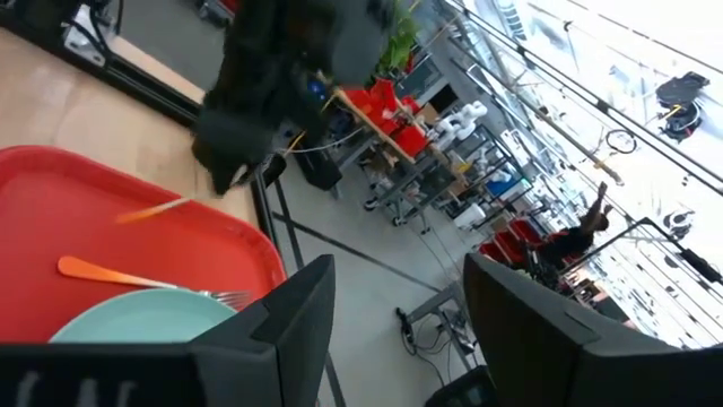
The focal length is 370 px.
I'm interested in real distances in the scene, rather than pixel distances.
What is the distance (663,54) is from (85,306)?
4750 millimetres

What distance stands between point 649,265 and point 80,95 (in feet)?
13.436

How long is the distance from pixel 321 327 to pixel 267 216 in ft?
1.839

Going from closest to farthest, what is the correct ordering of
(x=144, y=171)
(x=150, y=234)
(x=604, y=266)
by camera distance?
(x=150, y=234)
(x=144, y=171)
(x=604, y=266)

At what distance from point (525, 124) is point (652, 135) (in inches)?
62.33

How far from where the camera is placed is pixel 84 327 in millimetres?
284

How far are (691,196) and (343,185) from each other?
11.046 feet

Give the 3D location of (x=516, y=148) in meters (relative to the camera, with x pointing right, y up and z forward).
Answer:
(2.071, 0.775, 4.899)

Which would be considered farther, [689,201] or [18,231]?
[689,201]

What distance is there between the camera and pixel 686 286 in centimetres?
305.7

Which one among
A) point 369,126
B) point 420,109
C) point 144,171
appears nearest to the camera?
point 144,171

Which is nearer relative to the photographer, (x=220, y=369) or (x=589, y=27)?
(x=220, y=369)

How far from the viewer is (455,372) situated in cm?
290.5

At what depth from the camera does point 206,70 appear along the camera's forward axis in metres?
3.130

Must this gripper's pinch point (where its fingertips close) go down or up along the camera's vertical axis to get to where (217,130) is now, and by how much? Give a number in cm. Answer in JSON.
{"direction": "up", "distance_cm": 7.2}

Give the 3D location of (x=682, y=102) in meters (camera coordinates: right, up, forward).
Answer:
(3.025, 0.983, 3.404)

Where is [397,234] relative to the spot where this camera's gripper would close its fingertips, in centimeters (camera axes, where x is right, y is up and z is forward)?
(36.7, -30.5, 401.9)

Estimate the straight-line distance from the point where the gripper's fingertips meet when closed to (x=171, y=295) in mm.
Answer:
331

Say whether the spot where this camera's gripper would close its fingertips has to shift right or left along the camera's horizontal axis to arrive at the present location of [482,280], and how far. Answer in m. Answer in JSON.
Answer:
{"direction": "right", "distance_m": 0.019}

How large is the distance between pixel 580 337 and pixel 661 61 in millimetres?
4735

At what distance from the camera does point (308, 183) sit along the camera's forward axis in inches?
126.67

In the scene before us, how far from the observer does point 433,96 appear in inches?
203.65

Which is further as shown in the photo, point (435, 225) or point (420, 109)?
point (435, 225)

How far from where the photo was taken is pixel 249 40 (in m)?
0.288

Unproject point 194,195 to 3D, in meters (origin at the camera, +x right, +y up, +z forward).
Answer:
(-0.252, 0.016, 0.540)

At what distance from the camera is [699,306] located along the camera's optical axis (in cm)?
298.2

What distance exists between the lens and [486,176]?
4.998 metres
